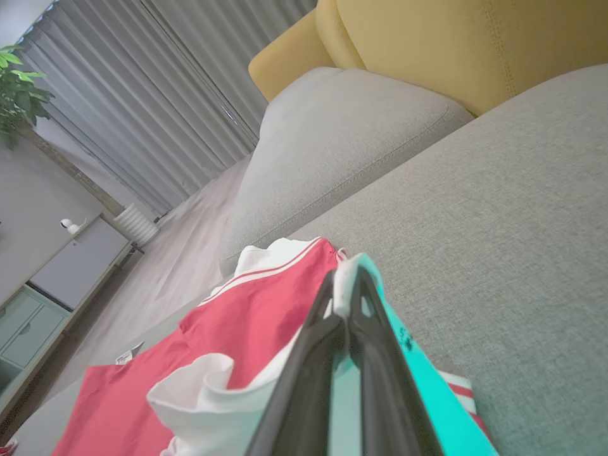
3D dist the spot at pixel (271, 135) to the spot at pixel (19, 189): 267 cm
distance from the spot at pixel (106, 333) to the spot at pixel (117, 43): 275 cm
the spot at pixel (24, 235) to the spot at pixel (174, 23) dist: 223 cm
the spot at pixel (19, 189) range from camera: 272 cm
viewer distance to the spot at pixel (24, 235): 255 cm
